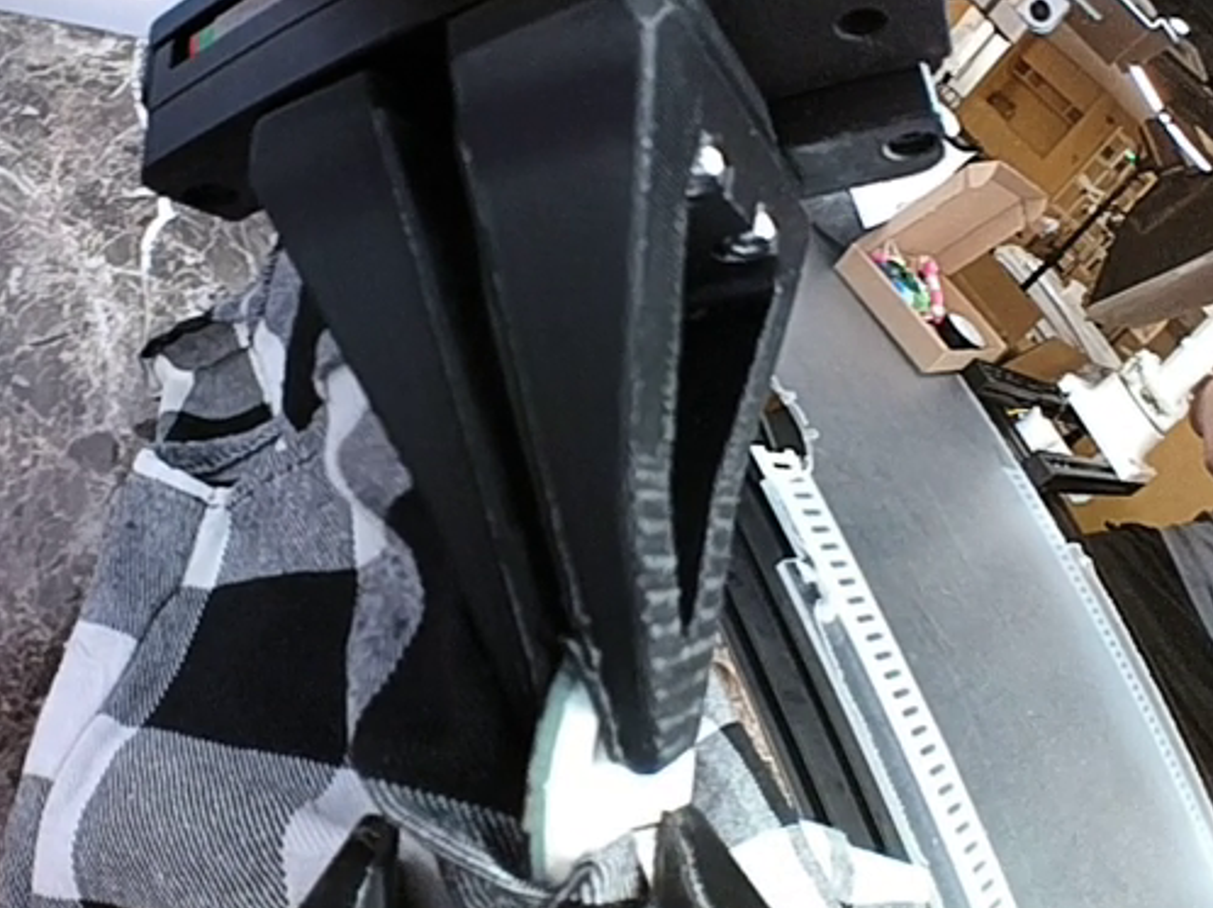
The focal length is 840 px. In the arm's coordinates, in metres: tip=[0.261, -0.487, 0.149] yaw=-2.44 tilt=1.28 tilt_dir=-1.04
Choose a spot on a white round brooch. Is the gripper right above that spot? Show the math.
White round brooch: pixel (568, 782)
Where the gripper would land: (530, 845)
Gap right in the image ≈ -0.008 m (as if seen from straight overhead; perspective puts the point's pixel right of the landing spot)
Gap up in the image ≈ 0.000 m
Image right, in the arm's axes = (cos(yaw), sin(yaw)) = (cos(-2.44), sin(-2.44)) = (-0.764, -0.645)
Image up, in the arm's axes = (-sin(yaw), cos(yaw)) = (0.645, -0.764)
Move = gap right · image right + gap up · image up = -0.008 · (-0.764, -0.645) + 0.000 · (0.645, -0.764) = (0.006, 0.005) m
Goal = tip + move = (0.261, -0.487) + (0.006, 0.005) = (0.267, -0.482) m
Length of the move = √(0.006² + 0.005²) = 0.008 m
Lined up (within 0.02 m)? 0.008 < 0.02, so yes
